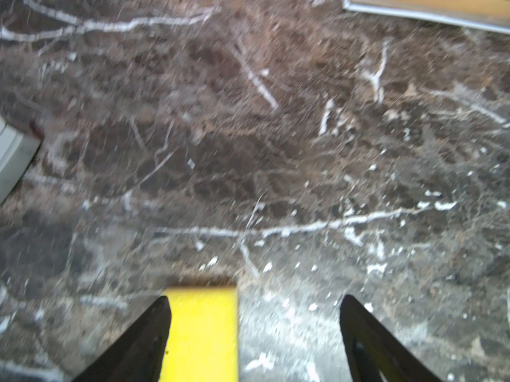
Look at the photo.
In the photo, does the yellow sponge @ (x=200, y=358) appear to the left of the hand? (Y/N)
Y
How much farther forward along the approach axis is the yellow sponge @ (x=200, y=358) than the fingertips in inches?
roughly 1.6 inches
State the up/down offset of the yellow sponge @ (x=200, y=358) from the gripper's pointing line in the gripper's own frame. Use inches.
down: 4.7 inches
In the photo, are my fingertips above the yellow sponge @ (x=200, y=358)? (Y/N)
Y
